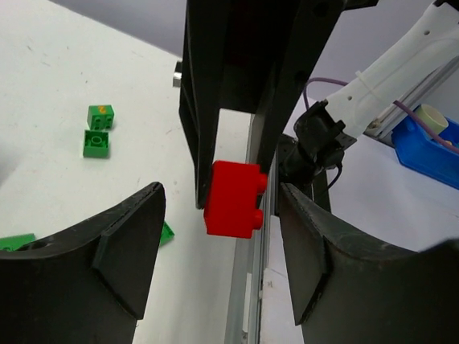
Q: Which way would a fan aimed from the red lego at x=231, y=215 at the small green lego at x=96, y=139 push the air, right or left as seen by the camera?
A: Left
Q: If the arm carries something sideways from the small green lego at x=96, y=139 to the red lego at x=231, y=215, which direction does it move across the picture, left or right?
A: Right
